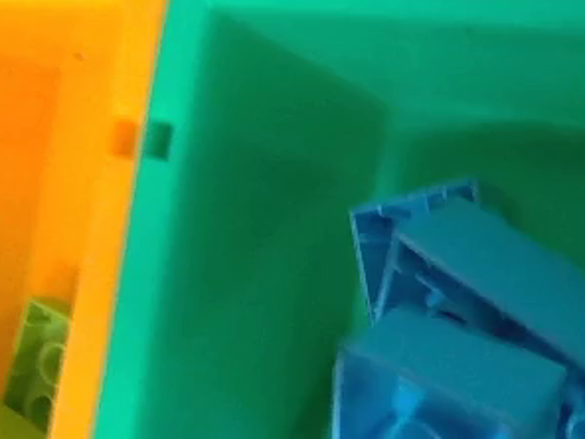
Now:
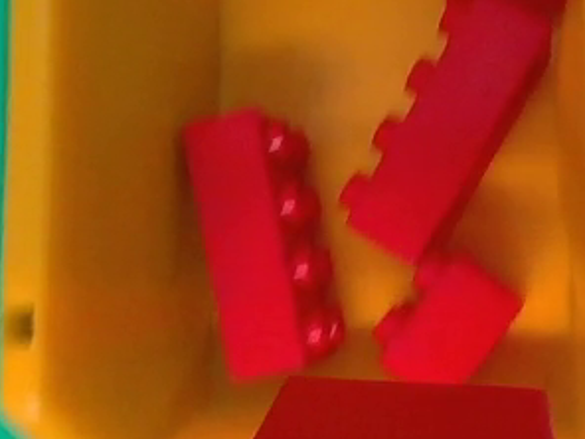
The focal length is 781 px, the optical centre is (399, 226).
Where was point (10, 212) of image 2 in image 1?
out of view
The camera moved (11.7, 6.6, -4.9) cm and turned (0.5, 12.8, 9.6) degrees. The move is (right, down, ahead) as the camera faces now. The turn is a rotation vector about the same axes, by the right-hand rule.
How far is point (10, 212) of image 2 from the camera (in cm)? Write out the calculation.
Match in image 1: out of view, so can't triangulate
Estimated depth ~ 14.8 cm
